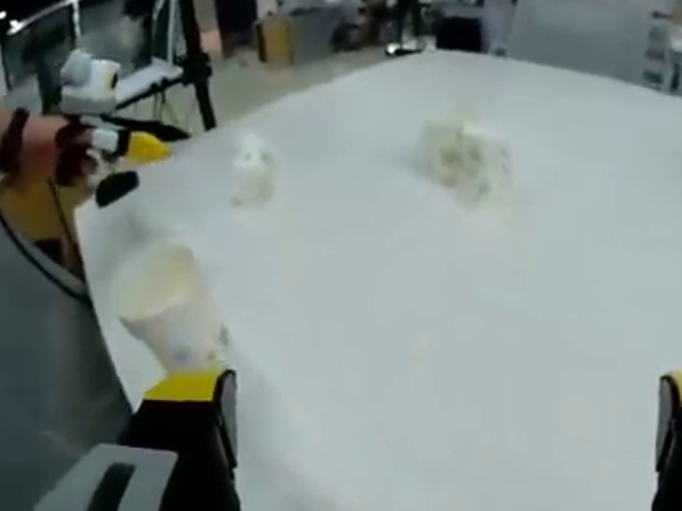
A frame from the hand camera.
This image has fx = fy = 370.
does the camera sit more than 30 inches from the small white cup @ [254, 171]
no
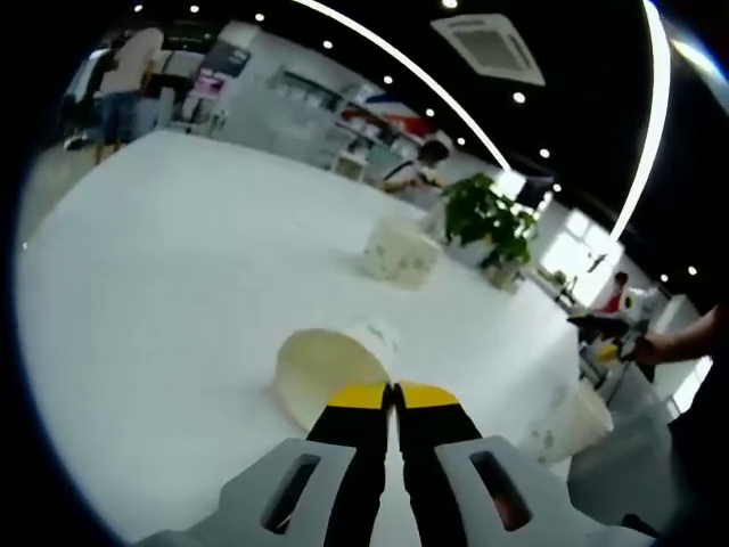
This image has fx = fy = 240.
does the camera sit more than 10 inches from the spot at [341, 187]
yes
